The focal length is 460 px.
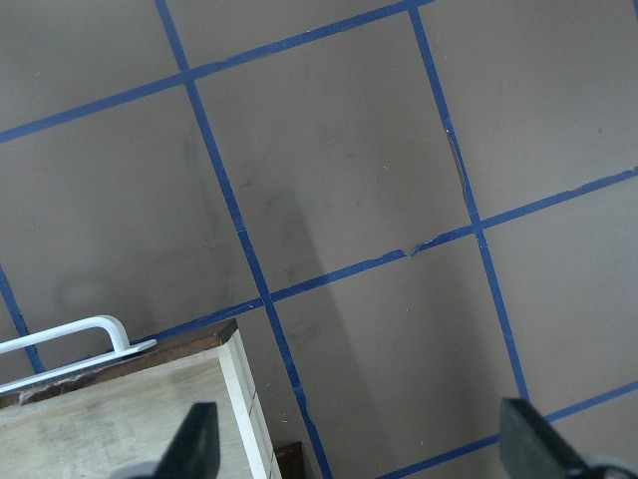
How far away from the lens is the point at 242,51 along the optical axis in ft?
1.499

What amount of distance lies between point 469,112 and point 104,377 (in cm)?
41.2

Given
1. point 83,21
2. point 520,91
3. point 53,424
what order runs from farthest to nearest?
point 520,91, point 83,21, point 53,424

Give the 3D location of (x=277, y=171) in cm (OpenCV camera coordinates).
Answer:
(-4.8, -6.7, 47.1)

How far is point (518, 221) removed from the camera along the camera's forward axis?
1.634ft

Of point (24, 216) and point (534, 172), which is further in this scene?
point (534, 172)

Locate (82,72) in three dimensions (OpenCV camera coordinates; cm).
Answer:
(-23.6, -16.0, 44.7)

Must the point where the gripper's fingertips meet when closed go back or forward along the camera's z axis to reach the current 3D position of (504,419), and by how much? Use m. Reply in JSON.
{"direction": "back", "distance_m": 0.018}

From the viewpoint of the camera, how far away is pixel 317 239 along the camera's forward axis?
48.2 cm

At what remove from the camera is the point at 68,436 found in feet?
1.201

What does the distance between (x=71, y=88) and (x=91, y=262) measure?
0.565 ft

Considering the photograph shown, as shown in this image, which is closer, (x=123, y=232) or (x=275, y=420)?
(x=123, y=232)

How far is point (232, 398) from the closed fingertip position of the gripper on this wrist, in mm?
197

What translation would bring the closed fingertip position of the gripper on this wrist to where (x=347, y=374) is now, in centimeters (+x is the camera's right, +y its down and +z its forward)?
(1.4, 8.9, 34.0)

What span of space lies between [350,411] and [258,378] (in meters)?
0.107

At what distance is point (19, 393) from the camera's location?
31.2cm

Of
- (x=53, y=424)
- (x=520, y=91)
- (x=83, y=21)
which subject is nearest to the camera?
(x=53, y=424)

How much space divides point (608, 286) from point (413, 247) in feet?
0.751

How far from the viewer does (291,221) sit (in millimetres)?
478

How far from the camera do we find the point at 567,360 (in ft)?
1.701

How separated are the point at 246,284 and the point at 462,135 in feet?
0.901

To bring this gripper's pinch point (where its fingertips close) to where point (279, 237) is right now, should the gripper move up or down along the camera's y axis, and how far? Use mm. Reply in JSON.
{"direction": "up", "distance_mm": 60}

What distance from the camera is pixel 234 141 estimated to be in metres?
0.465

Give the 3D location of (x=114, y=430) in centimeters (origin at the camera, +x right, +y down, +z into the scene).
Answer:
(-16.9, 15.5, 36.8)

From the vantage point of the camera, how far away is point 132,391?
36.9 centimetres

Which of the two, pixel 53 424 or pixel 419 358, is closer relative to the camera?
pixel 53 424

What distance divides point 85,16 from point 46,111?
3.89 inches
